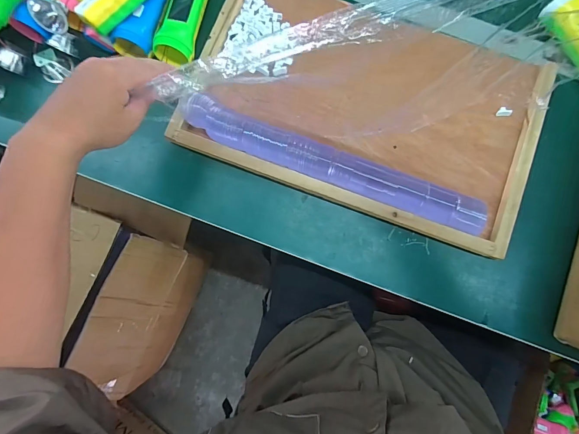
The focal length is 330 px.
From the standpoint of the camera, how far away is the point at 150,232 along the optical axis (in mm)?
879

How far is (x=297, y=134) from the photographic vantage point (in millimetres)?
421

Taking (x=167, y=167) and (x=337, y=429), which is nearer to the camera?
(x=337, y=429)

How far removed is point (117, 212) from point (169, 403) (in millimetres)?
638

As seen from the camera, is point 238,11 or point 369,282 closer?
point 369,282

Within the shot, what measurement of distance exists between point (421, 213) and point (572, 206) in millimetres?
232

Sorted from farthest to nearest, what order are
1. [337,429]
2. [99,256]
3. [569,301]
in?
[99,256], [569,301], [337,429]

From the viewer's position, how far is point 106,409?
1.067ft

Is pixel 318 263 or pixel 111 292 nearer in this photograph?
pixel 318 263

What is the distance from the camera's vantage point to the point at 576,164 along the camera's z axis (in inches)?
16.98

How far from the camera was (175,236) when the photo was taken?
0.86 metres

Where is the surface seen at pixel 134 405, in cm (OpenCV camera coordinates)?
(-47.8, 58.5, 106.5)

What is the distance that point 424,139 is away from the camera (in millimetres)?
450

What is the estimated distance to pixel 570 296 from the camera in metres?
0.40

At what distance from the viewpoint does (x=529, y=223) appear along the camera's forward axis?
43.0cm

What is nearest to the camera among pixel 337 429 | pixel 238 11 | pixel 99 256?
pixel 337 429

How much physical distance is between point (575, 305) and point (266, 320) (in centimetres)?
43.0

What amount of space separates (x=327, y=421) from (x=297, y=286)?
0.652 feet

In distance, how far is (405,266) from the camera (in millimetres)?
436

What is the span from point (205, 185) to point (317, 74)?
8.84 inches

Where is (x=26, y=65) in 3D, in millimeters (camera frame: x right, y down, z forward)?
(-358, -207, 470)

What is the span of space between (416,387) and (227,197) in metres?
0.35

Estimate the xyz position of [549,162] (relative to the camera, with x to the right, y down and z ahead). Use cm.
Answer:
(36.5, -7.6, 43.2)
